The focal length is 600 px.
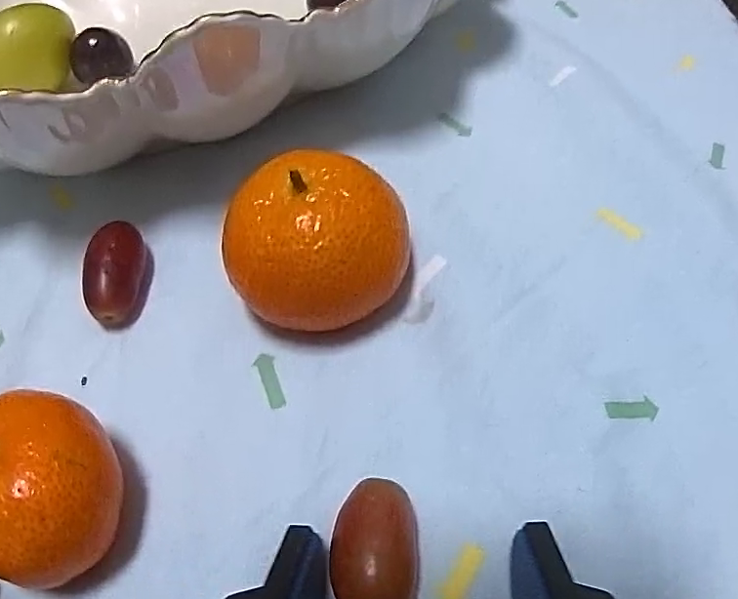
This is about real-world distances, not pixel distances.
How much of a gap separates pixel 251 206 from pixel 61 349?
0.075 m

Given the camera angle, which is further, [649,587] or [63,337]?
[63,337]

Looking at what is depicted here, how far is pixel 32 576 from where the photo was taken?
10.2 centimetres

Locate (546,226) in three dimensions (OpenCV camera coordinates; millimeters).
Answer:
(51, -22, 168)

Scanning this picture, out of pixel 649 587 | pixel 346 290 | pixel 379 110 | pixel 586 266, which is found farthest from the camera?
pixel 379 110

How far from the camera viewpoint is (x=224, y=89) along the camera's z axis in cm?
15.3

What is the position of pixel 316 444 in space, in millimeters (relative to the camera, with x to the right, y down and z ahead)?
(-12, 33, 136)

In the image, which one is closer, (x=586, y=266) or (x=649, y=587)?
(x=649, y=587)

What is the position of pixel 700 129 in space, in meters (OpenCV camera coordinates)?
(0.118, -0.066, 0.190)

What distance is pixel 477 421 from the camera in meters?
0.135

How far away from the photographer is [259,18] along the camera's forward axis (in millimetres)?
135

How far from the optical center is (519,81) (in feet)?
0.700

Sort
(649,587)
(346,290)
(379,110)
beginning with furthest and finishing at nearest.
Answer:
(379,110)
(346,290)
(649,587)

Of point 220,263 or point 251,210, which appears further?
point 220,263

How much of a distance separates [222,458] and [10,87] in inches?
7.42

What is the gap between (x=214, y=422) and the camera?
0.143 m

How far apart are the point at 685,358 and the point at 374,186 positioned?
0.089 m

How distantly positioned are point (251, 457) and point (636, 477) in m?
0.089

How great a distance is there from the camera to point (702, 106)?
7.80 inches

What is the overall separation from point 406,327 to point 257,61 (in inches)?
3.18

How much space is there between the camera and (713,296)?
0.147 m

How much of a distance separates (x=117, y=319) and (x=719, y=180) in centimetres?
19.2

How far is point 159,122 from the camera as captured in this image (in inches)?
6.29
